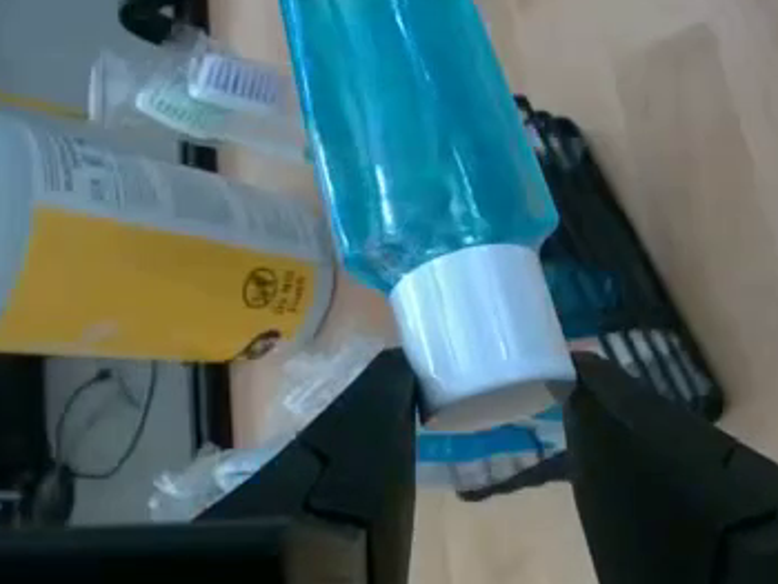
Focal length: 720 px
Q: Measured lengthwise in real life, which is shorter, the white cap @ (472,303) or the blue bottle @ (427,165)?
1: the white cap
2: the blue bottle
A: 1
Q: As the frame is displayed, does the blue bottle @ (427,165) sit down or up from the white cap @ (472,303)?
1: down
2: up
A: 2
